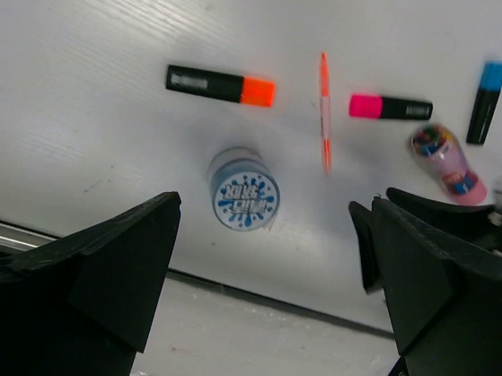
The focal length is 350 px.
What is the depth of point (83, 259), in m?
0.082
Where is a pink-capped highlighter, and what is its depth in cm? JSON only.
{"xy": [390, 106], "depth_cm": 39.7}
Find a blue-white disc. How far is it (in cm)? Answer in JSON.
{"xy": [245, 190], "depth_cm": 32.3}
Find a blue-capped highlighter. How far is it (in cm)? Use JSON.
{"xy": [485, 100], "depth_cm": 43.2}
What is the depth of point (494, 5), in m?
0.409
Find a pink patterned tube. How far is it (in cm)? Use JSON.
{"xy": [447, 163], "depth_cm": 40.8}
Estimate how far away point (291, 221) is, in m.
0.426
